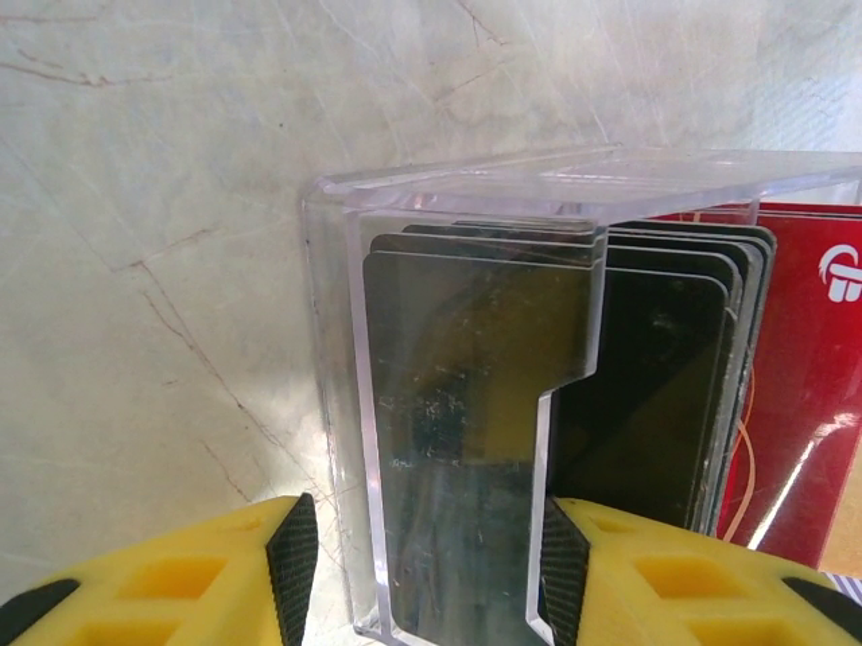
(1) Give the depth of the red card located at (808, 378) relative to the camera. Report lengths in centimeters. Digits only.
Solution: 10.3
(2) Please say if the red card located at (808, 378) is on the left or right of the tool.
Solution: right
